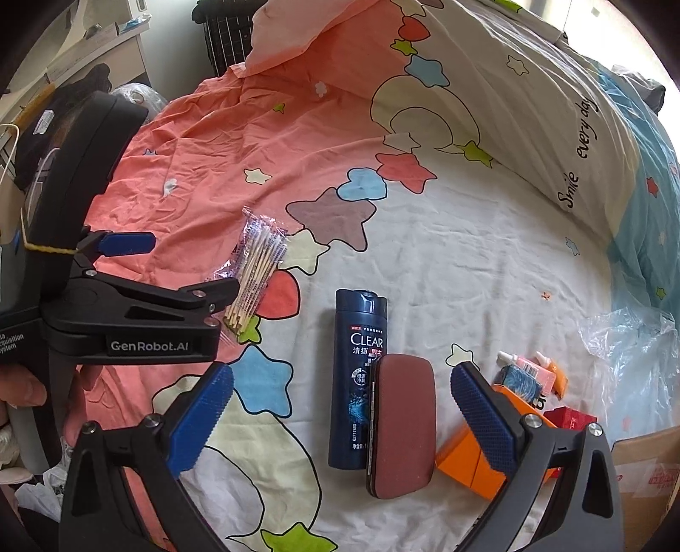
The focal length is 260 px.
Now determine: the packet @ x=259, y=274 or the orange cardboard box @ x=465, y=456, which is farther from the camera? The packet.
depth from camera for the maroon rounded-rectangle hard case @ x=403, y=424 15.7 cm.
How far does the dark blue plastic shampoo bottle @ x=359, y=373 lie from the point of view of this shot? 17.2 cm.
